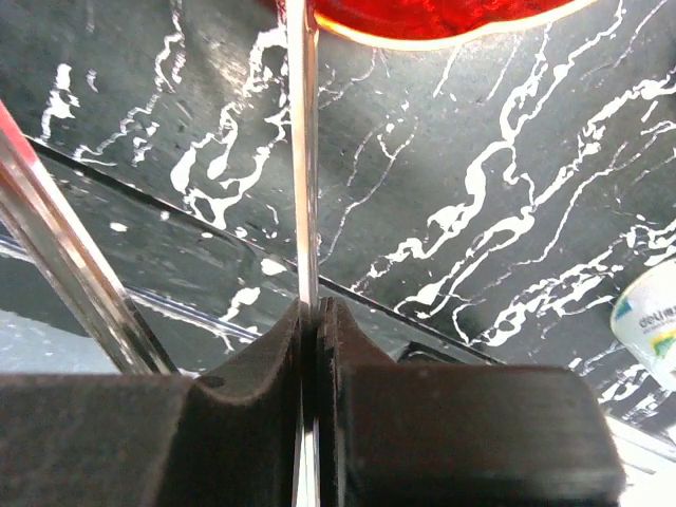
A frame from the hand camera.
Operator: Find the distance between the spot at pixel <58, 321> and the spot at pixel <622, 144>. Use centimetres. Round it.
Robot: 37 centimetres
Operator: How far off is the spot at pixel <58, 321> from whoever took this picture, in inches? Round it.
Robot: 11 inches
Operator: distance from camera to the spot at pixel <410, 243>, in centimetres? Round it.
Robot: 27 centimetres
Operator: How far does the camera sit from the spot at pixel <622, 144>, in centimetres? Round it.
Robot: 24 centimetres
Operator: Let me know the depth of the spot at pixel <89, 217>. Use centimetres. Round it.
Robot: 24 centimetres
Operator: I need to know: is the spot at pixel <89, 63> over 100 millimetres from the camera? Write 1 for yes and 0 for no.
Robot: 1
